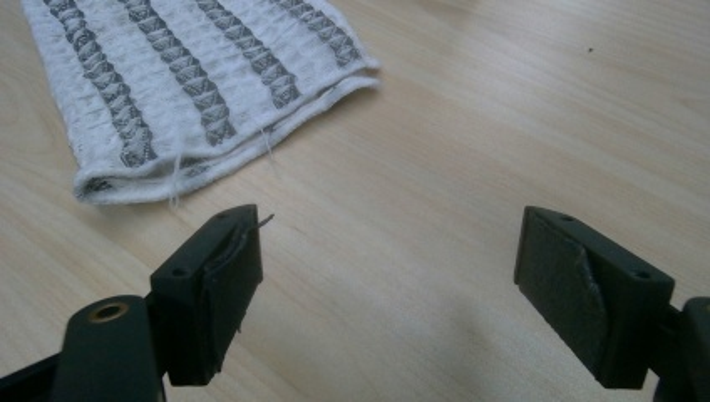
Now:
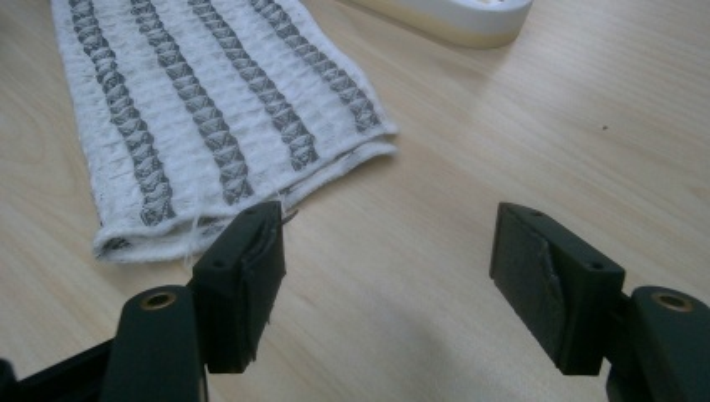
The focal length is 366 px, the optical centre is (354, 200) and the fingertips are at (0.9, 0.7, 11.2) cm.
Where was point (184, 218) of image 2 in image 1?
[167, 158]
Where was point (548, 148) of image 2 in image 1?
[534, 72]
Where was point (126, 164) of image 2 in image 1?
[103, 115]
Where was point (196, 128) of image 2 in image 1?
[173, 76]
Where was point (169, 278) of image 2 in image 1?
[155, 222]
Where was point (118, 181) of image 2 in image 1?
[96, 130]
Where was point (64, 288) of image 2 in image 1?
[49, 238]
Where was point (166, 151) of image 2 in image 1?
[144, 100]
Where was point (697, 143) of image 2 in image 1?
[685, 57]
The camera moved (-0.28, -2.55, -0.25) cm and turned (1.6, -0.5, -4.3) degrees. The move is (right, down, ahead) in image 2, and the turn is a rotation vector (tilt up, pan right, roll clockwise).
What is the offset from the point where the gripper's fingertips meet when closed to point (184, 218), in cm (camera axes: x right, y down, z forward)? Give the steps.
Match in image 1: (167, 158)
Lens distortion: small
Corrected for the turn = (167, 158) rotated by (-1.6, 0.5, 4.3) degrees = (175, 155)
Parallax in y = 155 - 218 = -63 px
Pixels from centre = 155 - 200 = -45 px
Depth = (focal length · move down - pixels from centre · move ahead) / parallax = (366 · (-2.55) - (-45) · (-0.25)) / (-63) = (-933.3 - 11.25) / (-63) = -944.55 / (-63) = 15.0 cm
Right of the camera = (x - centre x) · depth / focal length = (184 - 354) · 15.0 / 366 = -7.0 cm
Down from the camera = (y - centre y) · depth / focal length = (218 - 200) · 15.0 / 366 = 0.7 cm
Offset = (right, down, depth) - fingertips = (-7.0, 0.7, 15.0) - (0.9, 0.7, 11.2) = (-7.9, 0.0, 3.8) cm
Would the fingertips close on that exact spot? no
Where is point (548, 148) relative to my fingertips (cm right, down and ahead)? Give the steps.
Match in image 1: (534, 72)
Lens distortion: small
Corrected for the turn = (534, 72) rotated by (-1.6, 0.5, 4.3) degrees = (545, 97)
Parallax in y = 97 - 148 = -51 px
Pixels from centre = 97 - 200 = -103 px
Depth = (focal length · move down - pixels from centre · move ahead) / parallax = (366 · (-2.55) - (-103) · (-0.25)) / (-51) = (-933.3 - 25.75) / (-51) = -959.05 / (-51) = 18.8 cm
Right of the camera = (x - centre x) · depth / focal length = (548 - 354) · 18.8 / 366 = 10.0 cm
Down from the camera = (y - centre y) · depth / focal length = (148 - 200) · 18.8 / 366 = -2.7 cm
Offset = (right, down, depth) - fingertips = (10.0, -2.7, 18.8) - (0.9, 0.7, 11.2) = (9.1, -3.4, 7.6) cm
Would the fingertips close on that exact spot? no
